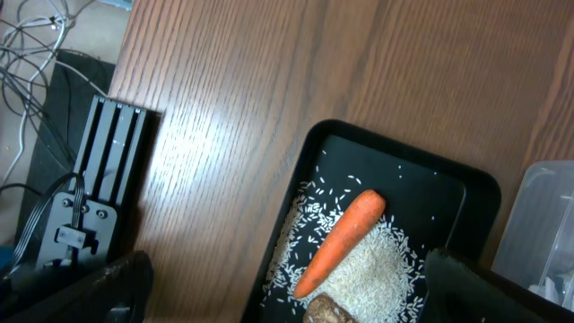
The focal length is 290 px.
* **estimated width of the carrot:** 2.7 cm
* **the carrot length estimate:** 13.5 cm
